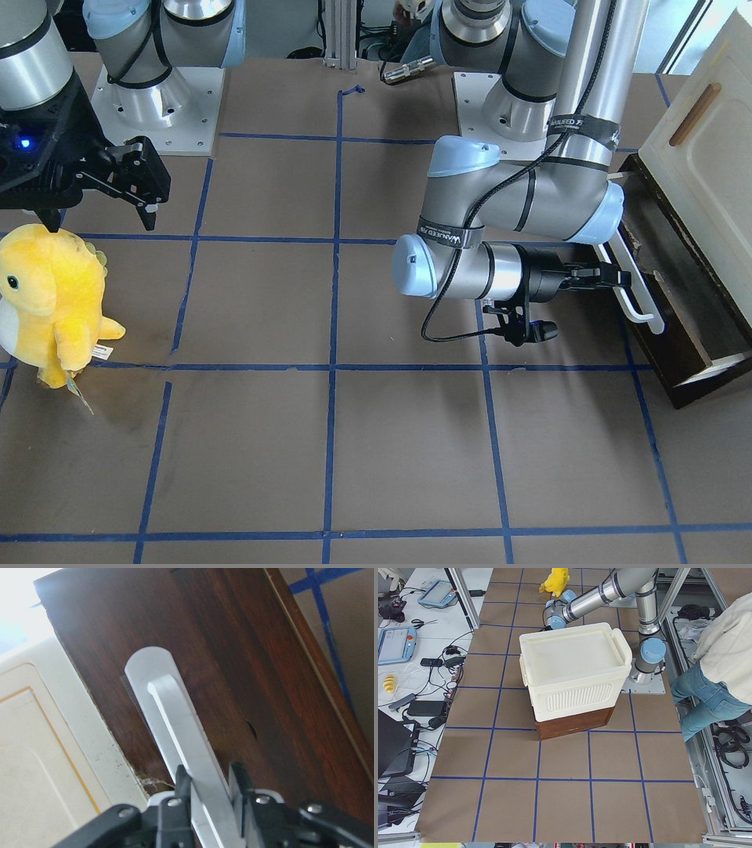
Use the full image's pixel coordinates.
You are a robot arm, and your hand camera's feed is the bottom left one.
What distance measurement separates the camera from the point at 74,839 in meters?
0.088

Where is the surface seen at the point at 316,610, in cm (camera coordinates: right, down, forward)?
(10.8, -8.3, 23.5)

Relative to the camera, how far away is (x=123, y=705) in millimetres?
161

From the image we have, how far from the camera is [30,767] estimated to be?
22.3 centimetres

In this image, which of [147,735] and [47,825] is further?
[47,825]

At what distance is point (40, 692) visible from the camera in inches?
8.84

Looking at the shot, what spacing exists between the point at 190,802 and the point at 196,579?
19.8 centimetres

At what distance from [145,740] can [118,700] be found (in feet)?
0.096

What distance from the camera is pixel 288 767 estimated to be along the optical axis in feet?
0.818

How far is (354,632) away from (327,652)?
0.037 metres

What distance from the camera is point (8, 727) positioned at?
0.724 feet

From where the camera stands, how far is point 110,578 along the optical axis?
6.17 inches

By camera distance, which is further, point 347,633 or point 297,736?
point 297,736

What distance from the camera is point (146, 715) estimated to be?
0.151m

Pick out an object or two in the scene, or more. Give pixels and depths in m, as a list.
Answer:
- white bar (175, 719): 0.133 m

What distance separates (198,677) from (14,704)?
157mm

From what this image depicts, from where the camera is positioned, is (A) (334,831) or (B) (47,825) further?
(B) (47,825)

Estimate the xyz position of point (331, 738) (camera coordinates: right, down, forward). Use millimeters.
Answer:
(131, 29, 256)
